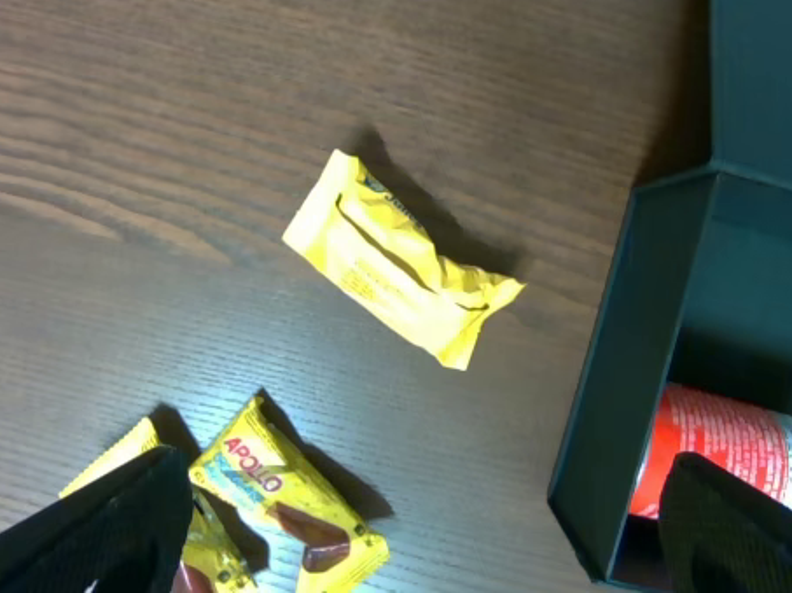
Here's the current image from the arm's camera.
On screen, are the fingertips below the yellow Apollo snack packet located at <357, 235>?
Yep.
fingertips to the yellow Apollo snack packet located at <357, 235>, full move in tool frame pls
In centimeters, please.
Shift 3.1 centimeters to the left, 2.9 centimeters down and 18.3 centimeters forward.
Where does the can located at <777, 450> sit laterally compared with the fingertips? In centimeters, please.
From here, 15.8 centimeters to the right.
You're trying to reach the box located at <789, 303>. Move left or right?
Right, I think.
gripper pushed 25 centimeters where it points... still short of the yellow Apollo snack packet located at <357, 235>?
Nope
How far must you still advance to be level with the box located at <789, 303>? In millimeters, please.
Approximately 206 millimeters.
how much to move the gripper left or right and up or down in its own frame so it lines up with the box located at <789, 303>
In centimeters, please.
Aligning the claw with the box located at <789, 303> in gripper coordinates takes 20.5 centimeters to the right and 7.8 centimeters down.
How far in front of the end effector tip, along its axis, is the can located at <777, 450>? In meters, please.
0.120 meters forward.
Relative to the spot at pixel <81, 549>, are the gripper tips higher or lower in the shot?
In the shot, the gripper tips appear higher than the spot at pixel <81, 549>.
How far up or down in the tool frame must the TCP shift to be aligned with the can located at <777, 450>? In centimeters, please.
The gripper's vertical error to the can located at <777, 450>, expressed in its own frame, is 10.6 centimeters down.
